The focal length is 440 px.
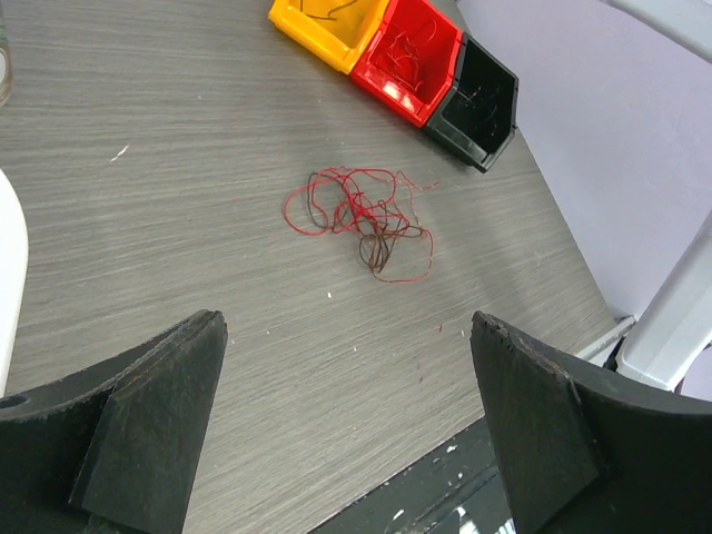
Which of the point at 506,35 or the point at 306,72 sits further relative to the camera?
the point at 506,35

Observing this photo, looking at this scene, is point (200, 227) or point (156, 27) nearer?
point (200, 227)

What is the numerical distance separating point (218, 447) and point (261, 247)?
188 millimetres

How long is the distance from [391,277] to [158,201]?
0.850 feet

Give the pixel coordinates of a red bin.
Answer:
[406, 57]

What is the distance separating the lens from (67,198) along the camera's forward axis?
1.182 feet

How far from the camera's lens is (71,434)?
6.7 centimetres

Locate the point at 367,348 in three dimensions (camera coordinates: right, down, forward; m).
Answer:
(0.011, 0.084, 0.461)

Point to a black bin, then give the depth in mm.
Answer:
(478, 100), 729 mm

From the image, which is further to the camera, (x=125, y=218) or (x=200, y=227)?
(x=200, y=227)

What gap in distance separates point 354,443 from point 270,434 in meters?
0.084

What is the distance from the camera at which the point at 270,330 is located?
412 millimetres

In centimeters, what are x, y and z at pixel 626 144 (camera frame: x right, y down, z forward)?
(44.3, -20.6, 70.9)

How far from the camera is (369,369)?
1.488 feet

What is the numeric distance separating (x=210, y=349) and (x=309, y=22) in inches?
20.39

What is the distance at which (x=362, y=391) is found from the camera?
0.439 metres

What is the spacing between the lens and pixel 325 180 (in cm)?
51.0

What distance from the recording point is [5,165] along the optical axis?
34.5cm

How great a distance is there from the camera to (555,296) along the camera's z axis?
67.0 centimetres
